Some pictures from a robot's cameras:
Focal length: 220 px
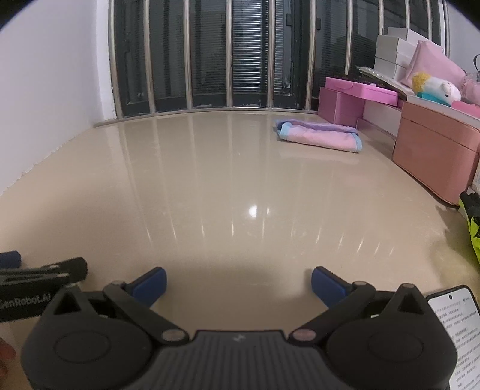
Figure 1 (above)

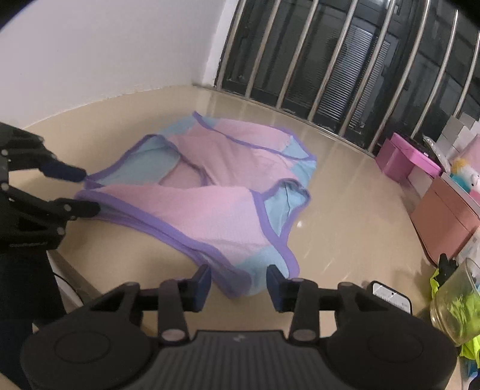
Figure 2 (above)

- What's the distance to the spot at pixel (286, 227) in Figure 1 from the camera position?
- Its depth is about 8.6 inches.
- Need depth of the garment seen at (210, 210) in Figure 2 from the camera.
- Approximately 9.1 inches.
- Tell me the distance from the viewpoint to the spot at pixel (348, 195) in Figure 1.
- It's about 10.4 inches away.
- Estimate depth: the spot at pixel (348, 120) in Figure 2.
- Close to 28.6 inches.
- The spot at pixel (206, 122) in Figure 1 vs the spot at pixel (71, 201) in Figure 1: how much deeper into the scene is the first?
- Depth difference is 11.8 inches.
